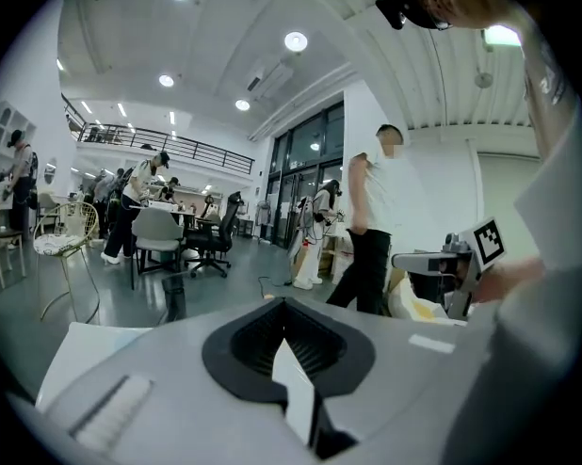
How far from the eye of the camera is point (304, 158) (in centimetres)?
425.4

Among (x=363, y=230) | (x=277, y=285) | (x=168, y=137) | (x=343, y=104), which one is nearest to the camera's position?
(x=363, y=230)

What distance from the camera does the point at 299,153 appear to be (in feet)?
14.716

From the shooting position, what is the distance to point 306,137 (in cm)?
427.5

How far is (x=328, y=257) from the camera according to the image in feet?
8.909

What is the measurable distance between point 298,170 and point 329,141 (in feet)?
4.197

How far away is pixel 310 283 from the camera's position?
6.028ft

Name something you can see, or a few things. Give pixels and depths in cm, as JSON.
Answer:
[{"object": "faucet", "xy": [173, 296], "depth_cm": 20.7}]

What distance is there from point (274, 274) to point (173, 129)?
6615 millimetres

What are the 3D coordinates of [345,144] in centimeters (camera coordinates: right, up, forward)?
(119.7, 191.7, 270.8)

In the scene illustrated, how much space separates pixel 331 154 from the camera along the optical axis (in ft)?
10.811

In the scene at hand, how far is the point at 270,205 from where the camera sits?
5222mm

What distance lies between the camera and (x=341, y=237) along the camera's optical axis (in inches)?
100.33

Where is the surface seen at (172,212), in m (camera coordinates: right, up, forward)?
(-1.279, 0.216, 1.257)

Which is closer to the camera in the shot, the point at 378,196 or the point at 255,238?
the point at 378,196

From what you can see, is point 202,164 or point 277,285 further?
point 202,164

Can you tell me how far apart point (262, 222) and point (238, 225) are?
153.1 centimetres

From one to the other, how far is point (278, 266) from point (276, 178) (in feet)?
12.442
